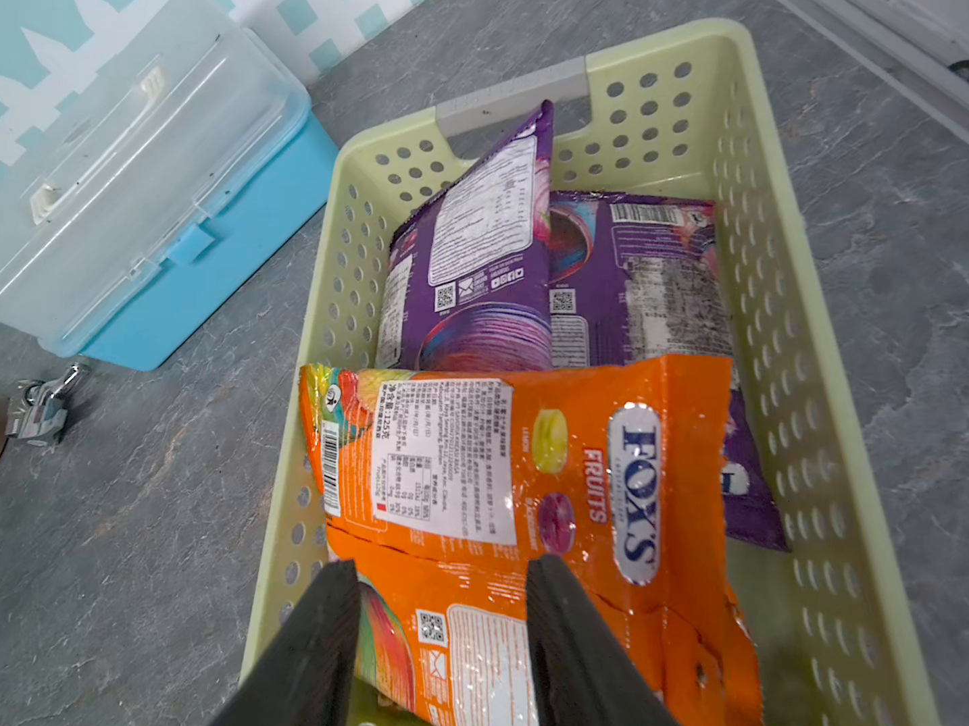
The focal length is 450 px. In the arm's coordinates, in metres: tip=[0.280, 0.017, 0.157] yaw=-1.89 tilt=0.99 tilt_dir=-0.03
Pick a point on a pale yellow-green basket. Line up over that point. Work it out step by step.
Pale yellow-green basket: at (772, 240)
Spot straight below the gripper: (520, 591)
Error right in the image ≈ 0.101 m
Error up in the image ≈ 0.109 m
Image right, in the arm's axes = (cos(yaw), sin(yaw)) = (cos(-1.89), sin(-1.89)) = (-0.314, -0.949)
Image up, in the arm's axes = (-sin(yaw), cos(yaw)) = (0.949, -0.314)
Move = error right * image right + error up * image up = 0.101 * (-0.314, -0.949) + 0.109 * (0.949, -0.314) = (0.072, -0.130) m
Goal = tip + move = (0.280, 0.017) + (0.072, -0.130) = (0.352, -0.113) m
Length of the move = sqrt(0.072^2 + (-0.130)^2) = 0.149 m
Already lined up (within 0.02 m)? 0.149 >= 0.02, so no
